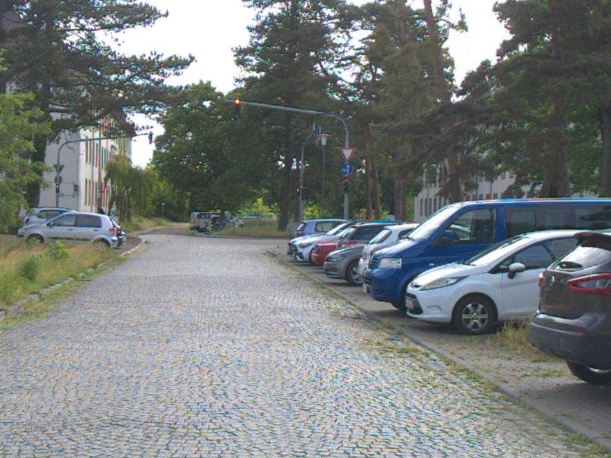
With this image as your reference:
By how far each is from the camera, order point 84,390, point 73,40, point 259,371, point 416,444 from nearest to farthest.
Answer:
point 416,444, point 84,390, point 259,371, point 73,40

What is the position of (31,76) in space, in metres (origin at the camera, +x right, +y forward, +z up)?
(-14.25, 57.11, 7.59)

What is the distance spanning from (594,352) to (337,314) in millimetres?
9743

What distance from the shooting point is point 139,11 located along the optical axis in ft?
211

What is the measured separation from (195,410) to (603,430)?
10.7 ft

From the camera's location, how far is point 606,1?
5164cm

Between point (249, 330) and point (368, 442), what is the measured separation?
26.7 feet

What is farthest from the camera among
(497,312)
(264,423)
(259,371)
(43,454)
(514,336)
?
(497,312)

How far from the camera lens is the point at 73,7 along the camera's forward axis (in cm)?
6294

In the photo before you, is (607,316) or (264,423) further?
(607,316)

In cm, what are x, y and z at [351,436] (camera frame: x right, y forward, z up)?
(33, 811, -143)

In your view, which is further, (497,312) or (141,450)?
(497,312)

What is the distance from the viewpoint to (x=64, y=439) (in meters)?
7.86

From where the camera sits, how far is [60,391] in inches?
390

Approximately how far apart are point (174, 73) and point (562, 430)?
2141 inches

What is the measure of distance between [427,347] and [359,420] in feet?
21.3

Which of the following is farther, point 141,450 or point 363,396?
point 363,396

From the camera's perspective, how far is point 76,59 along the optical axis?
60.3 meters

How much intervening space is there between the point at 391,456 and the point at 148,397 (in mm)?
2689

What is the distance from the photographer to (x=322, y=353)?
13.4 m

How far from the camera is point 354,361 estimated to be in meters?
12.7

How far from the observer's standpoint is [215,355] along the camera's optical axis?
12549 mm

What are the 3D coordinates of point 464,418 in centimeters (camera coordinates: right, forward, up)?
(130, 933, -149)
